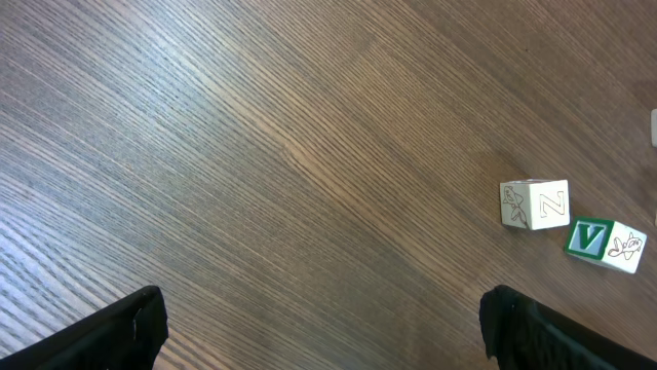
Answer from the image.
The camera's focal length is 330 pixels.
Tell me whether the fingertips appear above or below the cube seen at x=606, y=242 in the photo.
below
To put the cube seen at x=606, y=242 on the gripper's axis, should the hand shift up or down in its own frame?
down
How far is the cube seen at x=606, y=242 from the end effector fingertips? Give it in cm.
approx 22.9 centimetres
